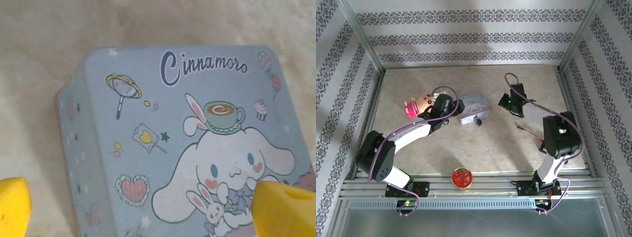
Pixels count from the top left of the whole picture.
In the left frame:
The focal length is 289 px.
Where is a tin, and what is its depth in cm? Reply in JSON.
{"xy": [181, 145], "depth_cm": 17.1}
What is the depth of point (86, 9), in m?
0.254
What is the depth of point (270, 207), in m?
0.083
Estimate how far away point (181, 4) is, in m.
0.316
